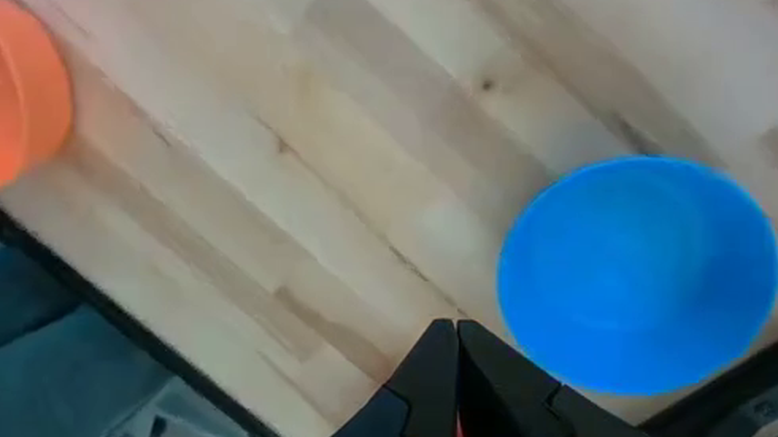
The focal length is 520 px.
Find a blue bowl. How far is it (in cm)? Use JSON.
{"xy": [639, 269], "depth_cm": 26.9}
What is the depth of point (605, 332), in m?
0.279
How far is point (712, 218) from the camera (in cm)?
23.8
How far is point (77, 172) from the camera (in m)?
0.331
